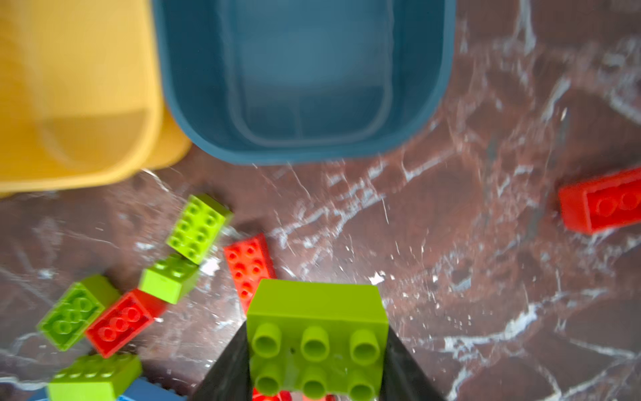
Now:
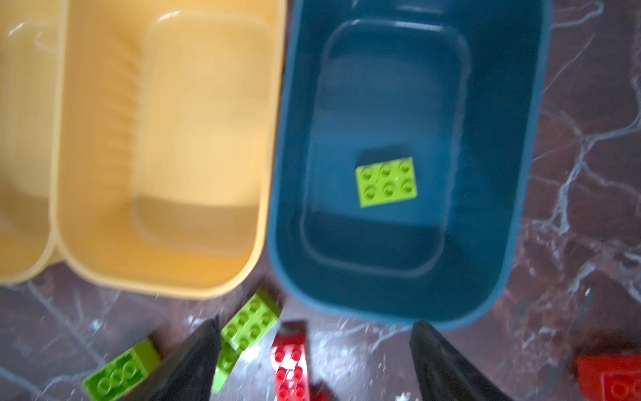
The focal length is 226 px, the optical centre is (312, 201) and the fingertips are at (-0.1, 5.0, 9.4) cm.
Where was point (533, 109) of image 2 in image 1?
out of view
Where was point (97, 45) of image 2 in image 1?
out of view
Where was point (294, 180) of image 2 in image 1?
[208, 64]
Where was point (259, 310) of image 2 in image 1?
[201, 212]
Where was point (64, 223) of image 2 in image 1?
out of view
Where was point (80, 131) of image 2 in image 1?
out of view
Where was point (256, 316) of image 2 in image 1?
[199, 218]
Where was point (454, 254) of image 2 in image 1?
[401, 93]
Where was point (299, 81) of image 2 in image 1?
out of view
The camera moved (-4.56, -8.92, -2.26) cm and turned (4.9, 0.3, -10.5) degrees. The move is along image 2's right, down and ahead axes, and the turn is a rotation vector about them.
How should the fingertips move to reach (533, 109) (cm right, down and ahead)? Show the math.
Match in image 1: out of view, so can't triangulate
Depth ≈ 14.4 cm
Right of the camera ≈ 14.1 cm
Down from the camera ≈ -5.6 cm
Offset = (right, down, depth) - fingertips = (14.1, -5.6, 14.4) - (-0.1, 5.0, 9.4) = (14.2, -10.6, 5.0) cm
Between the fingers? no
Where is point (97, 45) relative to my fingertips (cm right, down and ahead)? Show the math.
Match in image 1: out of view, so can't triangulate
Depth ≈ 18.4 cm
Right of the camera ≈ -17.4 cm
Down from the camera ≈ -12.0 cm
Offset = (right, down, depth) - fingertips = (-17.4, -12.0, 18.4) - (-0.1, 5.0, 9.4) = (-17.3, -17.0, 9.0) cm
Between the fingers? no
